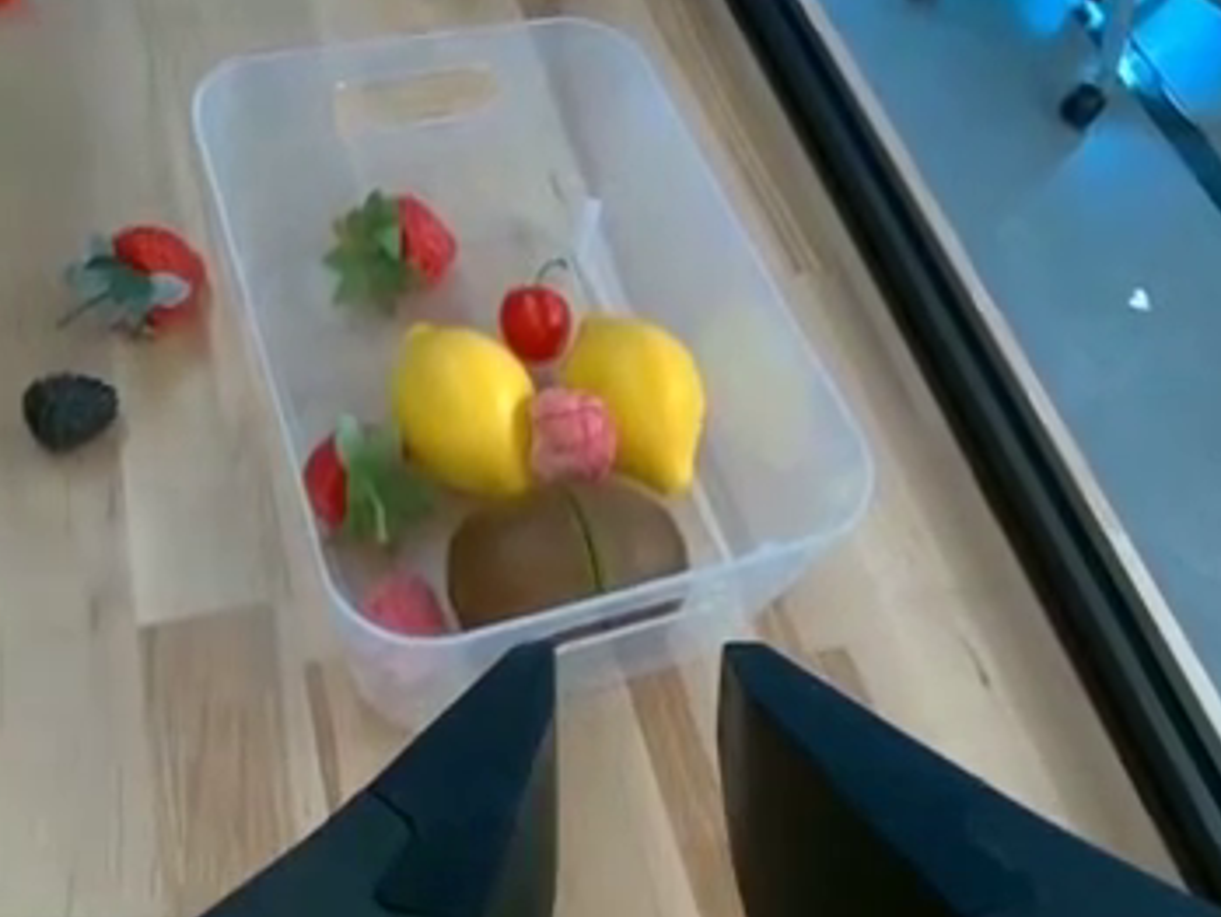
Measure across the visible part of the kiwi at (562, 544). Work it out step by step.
Actual size ~ 6.4 cm
Edge pixels: (445, 574), (669, 518)
Apparent size = sqrt((669 - 445)**2 + (574 - 518)**2) = 231 px
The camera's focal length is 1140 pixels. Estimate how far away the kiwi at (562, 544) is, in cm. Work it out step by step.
Depth = focal length * actual size / apparent size = 1140 * 6.4 / 231 = 31.6 cm
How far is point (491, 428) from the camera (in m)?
0.32
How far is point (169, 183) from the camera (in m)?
0.41
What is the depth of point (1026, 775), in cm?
33.0
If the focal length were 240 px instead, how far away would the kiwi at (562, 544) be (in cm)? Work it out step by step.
Depth = focal length * actual size / apparent size = 240 * 6.4 / 231 = 6.6 cm
